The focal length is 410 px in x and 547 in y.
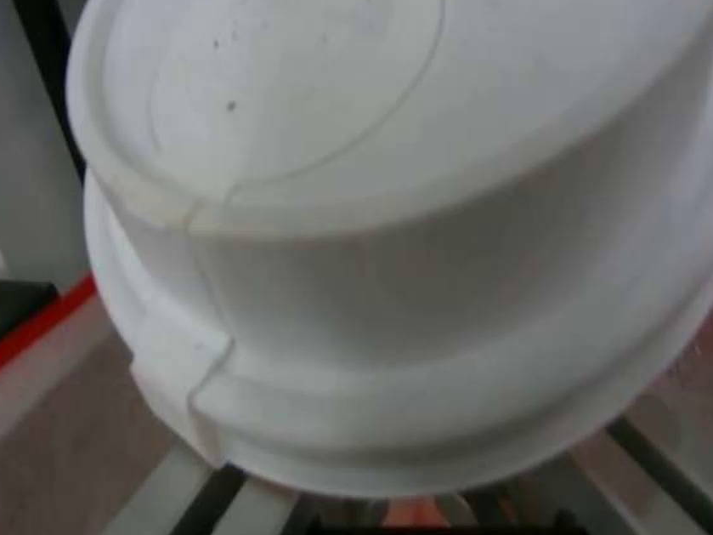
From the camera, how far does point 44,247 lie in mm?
714

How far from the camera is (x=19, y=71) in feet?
2.165

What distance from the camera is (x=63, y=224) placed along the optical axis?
0.748m

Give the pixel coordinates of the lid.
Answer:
[414,207]

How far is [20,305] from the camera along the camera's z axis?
0.555m

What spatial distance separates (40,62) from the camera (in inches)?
24.75

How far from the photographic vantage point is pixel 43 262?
71.2 cm

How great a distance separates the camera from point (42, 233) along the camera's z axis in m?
0.707
